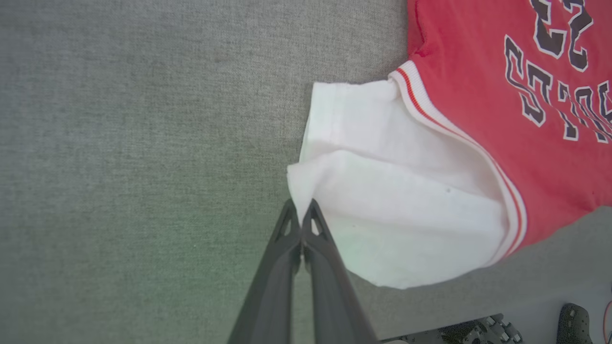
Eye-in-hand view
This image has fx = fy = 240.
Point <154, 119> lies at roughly 10.7 centimeters from the camera.
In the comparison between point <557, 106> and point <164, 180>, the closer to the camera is point <164, 180>.
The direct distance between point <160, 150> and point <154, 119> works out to 1.4 centimeters.
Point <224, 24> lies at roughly 11.3 centimeters from the camera.
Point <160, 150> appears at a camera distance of 10.8 centimeters.
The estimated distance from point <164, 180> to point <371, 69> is 12.3 centimeters.
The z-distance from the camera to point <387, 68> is 13.5 centimeters.
